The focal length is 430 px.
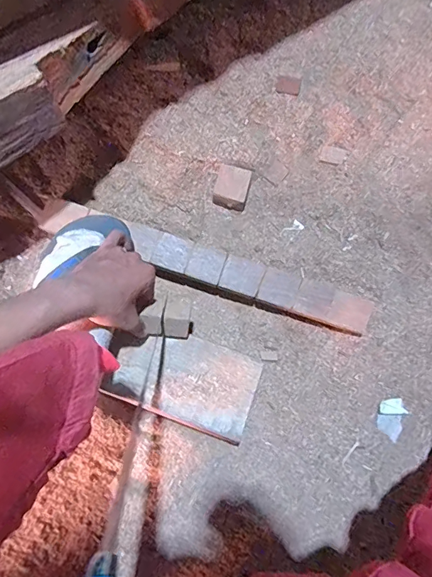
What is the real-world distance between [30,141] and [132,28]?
0.185 metres

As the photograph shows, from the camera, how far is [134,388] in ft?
1.892

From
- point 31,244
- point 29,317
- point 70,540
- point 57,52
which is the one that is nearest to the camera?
point 29,317

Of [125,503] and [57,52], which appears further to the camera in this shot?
[125,503]

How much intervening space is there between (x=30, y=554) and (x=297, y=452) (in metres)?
0.385

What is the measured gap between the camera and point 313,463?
1.994 ft

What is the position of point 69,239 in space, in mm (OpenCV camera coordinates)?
(-189, -63, 554)

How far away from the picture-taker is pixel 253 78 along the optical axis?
0.718m

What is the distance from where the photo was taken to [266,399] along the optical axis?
2.063ft

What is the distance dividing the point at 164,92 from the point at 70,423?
1.793 feet

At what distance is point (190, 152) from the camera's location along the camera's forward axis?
0.685m

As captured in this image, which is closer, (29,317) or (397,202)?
(29,317)

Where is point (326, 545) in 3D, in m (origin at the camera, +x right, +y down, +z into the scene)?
(0.150, 0.348, 0.583)

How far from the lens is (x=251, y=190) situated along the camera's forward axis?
2.261 feet

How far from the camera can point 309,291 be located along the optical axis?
2.098 feet

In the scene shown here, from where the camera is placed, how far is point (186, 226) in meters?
0.679

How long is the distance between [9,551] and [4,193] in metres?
0.507

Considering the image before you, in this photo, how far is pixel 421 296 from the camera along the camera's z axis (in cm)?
66.7

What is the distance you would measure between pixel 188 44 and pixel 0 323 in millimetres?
542

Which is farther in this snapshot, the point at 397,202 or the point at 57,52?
the point at 397,202

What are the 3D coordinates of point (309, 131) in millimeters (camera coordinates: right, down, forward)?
(156, -262, 718)

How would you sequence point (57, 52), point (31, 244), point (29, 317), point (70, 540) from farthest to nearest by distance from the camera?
point (31, 244), point (70, 540), point (57, 52), point (29, 317)

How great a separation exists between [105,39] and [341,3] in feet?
1.612
